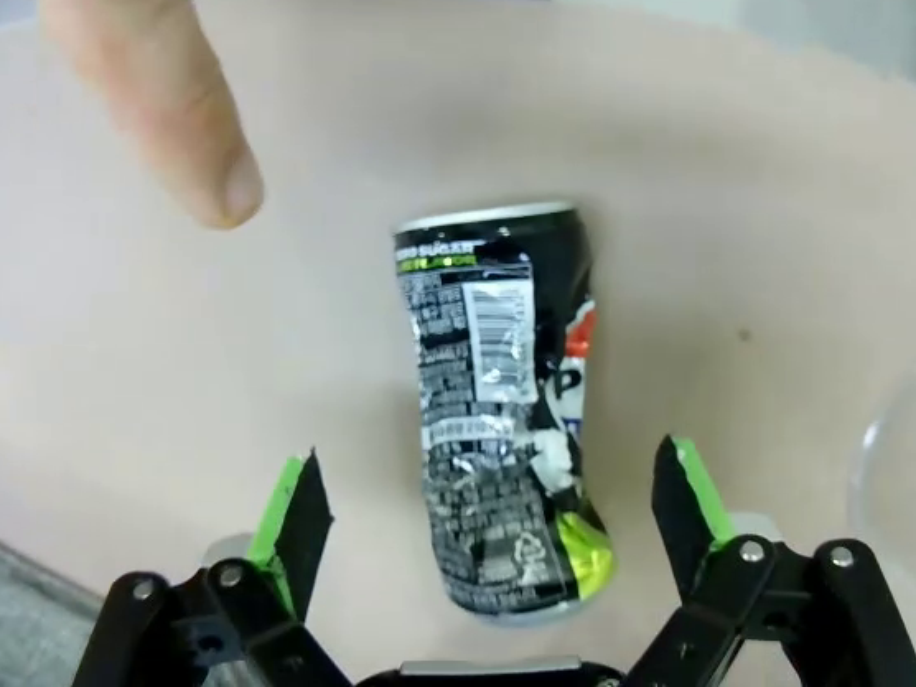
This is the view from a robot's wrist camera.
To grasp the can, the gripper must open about 4.1 cm.
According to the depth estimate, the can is 14.5 cm from the camera.
